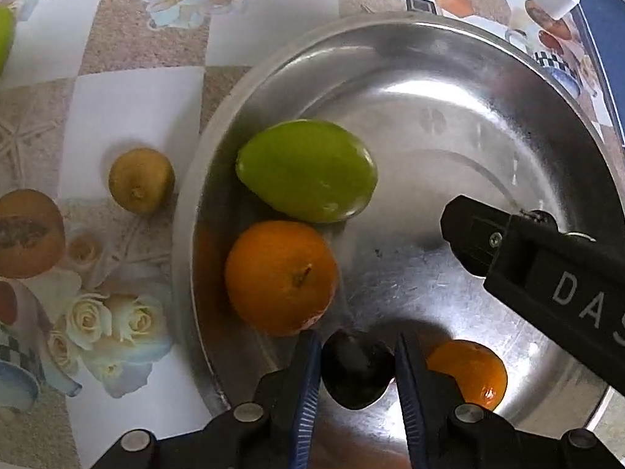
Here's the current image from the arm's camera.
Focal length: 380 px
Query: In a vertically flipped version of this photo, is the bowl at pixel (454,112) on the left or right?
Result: right
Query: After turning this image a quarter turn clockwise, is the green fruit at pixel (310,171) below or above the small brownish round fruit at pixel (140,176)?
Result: below
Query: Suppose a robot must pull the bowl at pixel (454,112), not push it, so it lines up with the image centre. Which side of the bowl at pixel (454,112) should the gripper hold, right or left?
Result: left
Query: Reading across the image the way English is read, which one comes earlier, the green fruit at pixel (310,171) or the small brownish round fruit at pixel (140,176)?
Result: the small brownish round fruit
